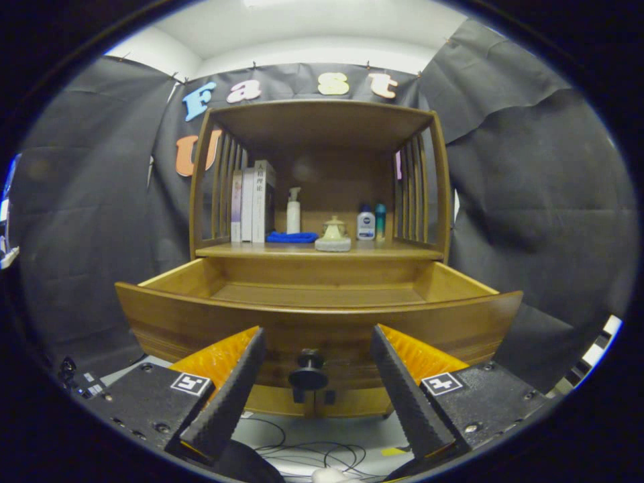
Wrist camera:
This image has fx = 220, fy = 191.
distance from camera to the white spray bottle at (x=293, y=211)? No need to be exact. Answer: The white spray bottle at (x=293, y=211) sits about 69 centimetres away.
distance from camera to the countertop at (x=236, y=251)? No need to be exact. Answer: The countertop at (x=236, y=251) sits about 42 centimetres away.
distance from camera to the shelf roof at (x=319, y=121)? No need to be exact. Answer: The shelf roof at (x=319, y=121) sits about 47 centimetres away.
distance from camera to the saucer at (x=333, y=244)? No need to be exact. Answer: The saucer at (x=333, y=244) sits about 42 centimetres away.
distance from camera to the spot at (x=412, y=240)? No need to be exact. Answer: The spot at (x=412, y=240) sits about 57 centimetres away.
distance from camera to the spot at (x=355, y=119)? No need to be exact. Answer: The spot at (x=355, y=119) sits about 46 centimetres away.
